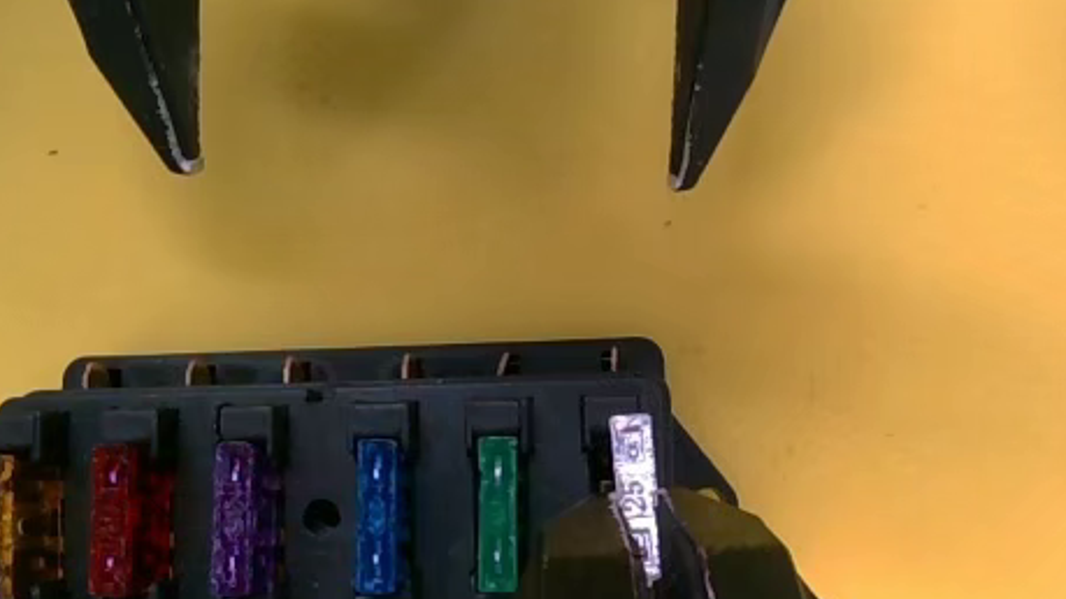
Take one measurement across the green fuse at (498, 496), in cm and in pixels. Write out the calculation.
True size ~ 2.0 cm
Edge pixels: (498, 437), (498, 593)
Size in the image = 593 - 437 = 156 px
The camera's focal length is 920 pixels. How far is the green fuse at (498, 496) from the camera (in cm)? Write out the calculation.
Distance = focal length * true size / size in the image = 920 * 2.0 / 156 = 11.8 cm
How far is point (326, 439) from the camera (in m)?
0.126
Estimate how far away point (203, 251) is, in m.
0.152
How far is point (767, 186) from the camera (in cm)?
15.1
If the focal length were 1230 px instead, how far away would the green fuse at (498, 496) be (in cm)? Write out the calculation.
Distance = focal length * true size / size in the image = 1230 * 2.0 / 156 = 15.8 cm
